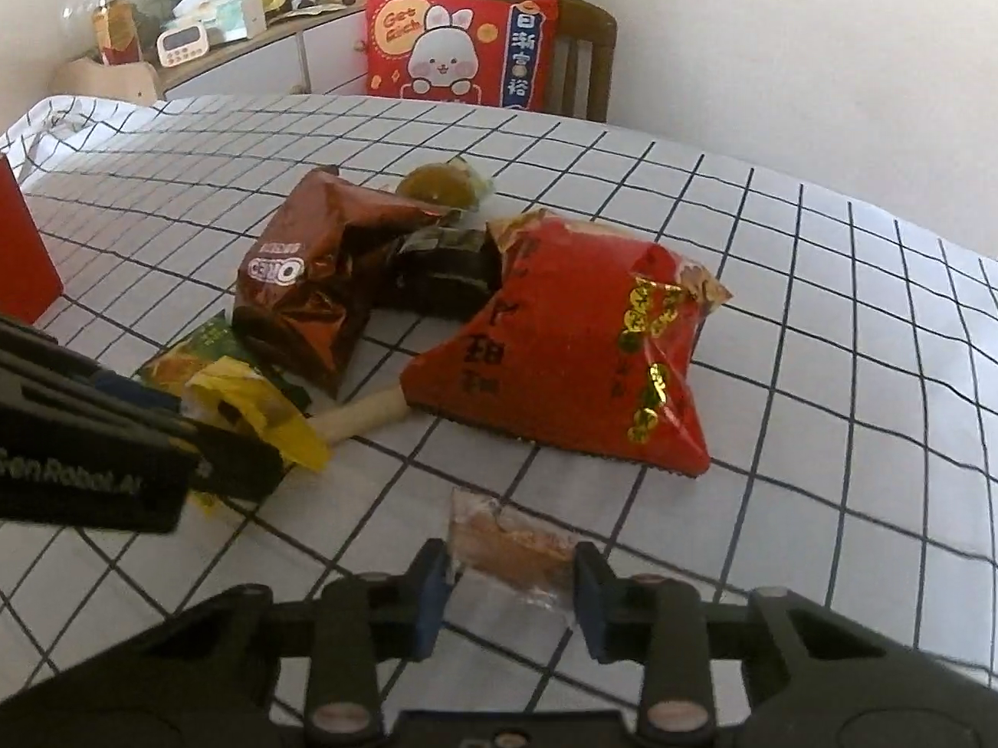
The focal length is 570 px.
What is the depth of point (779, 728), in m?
0.051
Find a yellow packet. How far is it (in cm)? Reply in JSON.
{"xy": [256, 412], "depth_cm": 15.7}
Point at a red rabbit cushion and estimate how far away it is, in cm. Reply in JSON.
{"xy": [455, 51], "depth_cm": 81.0}
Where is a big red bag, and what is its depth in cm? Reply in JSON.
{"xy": [569, 342], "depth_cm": 16.5}
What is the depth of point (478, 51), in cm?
80.6
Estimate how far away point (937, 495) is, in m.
0.180
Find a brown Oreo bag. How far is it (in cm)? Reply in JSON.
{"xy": [301, 289], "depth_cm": 19.1}
